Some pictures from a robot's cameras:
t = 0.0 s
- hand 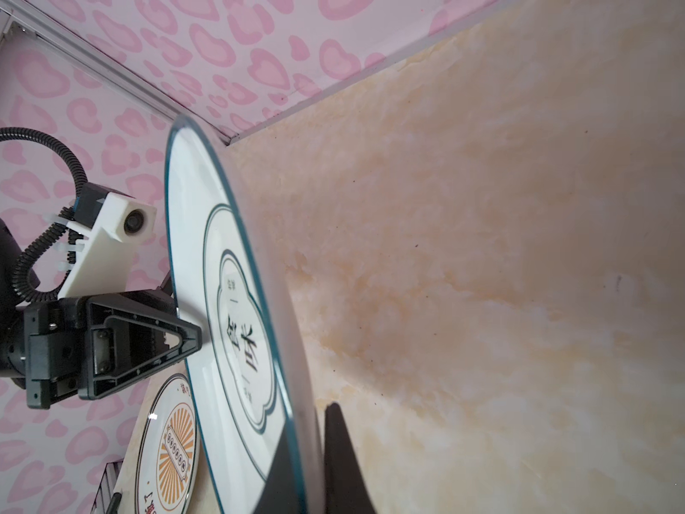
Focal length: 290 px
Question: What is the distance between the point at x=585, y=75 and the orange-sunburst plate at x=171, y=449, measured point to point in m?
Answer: Roughly 0.595 m.

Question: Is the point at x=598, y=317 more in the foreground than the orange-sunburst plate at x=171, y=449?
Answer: Yes.

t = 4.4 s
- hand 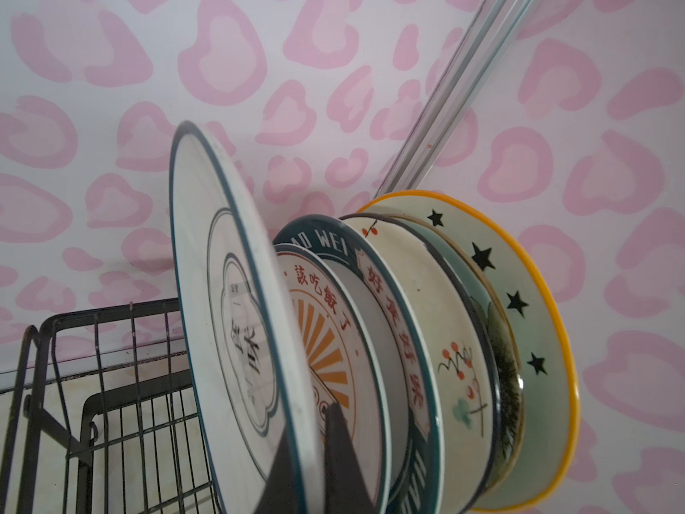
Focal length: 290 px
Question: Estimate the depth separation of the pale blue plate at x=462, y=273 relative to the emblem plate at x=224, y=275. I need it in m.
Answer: Roughly 0.025 m.

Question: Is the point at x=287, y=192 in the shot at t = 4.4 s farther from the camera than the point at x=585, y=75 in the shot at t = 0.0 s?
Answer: Yes.

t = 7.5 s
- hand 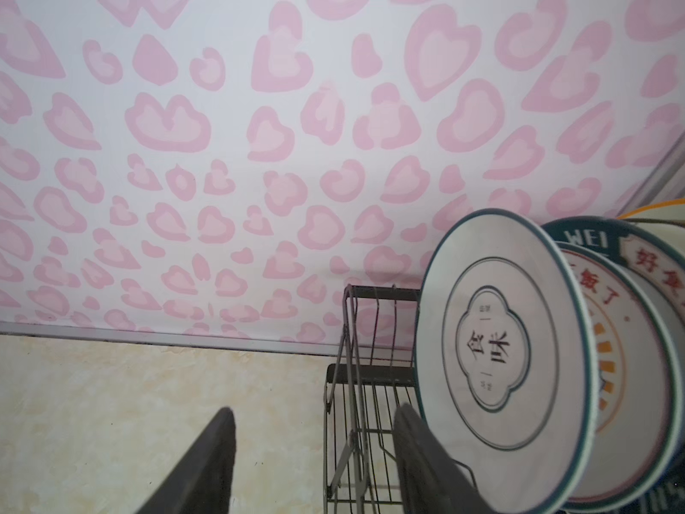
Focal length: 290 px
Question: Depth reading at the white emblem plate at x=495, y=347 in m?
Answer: Roughly 0.231 m.

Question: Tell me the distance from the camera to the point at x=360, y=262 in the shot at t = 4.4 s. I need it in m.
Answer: Roughly 0.161 m.

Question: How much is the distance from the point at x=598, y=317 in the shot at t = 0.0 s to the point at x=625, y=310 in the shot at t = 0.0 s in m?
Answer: Roughly 0.011 m.

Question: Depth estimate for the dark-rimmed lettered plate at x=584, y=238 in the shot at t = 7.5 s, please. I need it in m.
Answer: Roughly 0.242 m.

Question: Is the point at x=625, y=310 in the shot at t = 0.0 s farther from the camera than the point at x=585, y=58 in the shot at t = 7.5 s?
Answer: No.

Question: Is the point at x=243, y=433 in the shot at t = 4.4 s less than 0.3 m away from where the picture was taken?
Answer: Yes.

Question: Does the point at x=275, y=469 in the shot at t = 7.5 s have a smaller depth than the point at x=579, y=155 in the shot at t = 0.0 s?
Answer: No.

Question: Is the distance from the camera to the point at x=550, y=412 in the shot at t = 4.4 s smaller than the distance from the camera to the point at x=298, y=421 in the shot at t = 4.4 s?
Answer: No.

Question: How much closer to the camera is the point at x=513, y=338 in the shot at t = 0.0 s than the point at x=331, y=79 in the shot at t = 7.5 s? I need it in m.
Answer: 0.127 m.

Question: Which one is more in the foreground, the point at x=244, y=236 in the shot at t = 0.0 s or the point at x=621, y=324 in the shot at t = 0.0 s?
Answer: The point at x=244, y=236 in the shot at t = 0.0 s.

